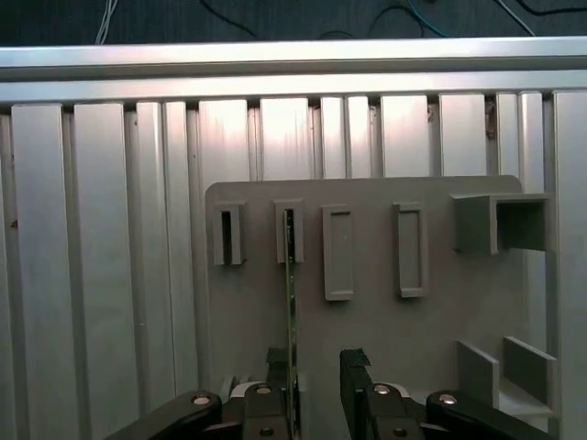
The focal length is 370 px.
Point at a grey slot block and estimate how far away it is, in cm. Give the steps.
Pixel: (337, 217)
Endpoints: (337, 205), (339, 300)
Span in pixels = √((339 - 337)² + (300 - 205)²) = 95 px
True span ≈ 5.8 cm
Distance = focal length × true span / span in pixels = 370 × 5.8 / 95 = 22.6 cm
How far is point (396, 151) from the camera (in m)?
0.240
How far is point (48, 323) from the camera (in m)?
0.233
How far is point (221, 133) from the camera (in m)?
0.237
